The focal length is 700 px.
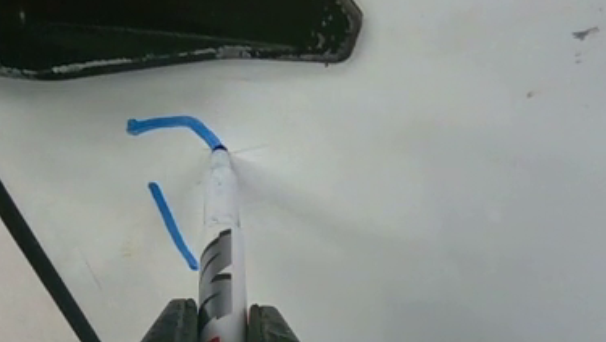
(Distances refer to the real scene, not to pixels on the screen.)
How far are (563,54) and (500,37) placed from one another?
0.02m

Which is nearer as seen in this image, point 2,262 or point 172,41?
point 172,41

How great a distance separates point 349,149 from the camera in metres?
0.19

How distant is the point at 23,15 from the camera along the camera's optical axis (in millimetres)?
129

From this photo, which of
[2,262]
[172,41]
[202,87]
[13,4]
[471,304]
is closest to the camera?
[13,4]

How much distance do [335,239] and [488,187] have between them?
1.81 inches

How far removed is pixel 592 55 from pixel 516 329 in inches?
4.13

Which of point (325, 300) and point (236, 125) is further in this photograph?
point (325, 300)

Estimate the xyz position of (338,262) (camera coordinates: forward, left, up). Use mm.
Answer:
(216, -10, -28)

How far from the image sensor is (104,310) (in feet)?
0.68

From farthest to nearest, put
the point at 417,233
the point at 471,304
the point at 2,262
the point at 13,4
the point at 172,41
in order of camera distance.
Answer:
the point at 2,262 → the point at 471,304 → the point at 417,233 → the point at 172,41 → the point at 13,4

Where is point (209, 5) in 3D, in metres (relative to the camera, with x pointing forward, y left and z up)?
(0.146, 0.020, 0.034)

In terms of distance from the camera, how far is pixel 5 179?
7.12 inches

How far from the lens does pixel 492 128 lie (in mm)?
192

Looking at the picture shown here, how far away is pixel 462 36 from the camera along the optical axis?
6.87 inches

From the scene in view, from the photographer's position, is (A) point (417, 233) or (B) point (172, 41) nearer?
(B) point (172, 41)

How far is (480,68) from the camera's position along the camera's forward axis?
0.592 ft

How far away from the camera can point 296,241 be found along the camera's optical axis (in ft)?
0.68

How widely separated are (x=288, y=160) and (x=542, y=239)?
8.5 centimetres

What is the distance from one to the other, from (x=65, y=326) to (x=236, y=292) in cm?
27.7

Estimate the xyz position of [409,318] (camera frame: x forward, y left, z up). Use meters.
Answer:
(0.235, -0.035, -0.050)

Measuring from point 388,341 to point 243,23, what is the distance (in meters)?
0.13

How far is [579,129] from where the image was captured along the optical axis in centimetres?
19.5
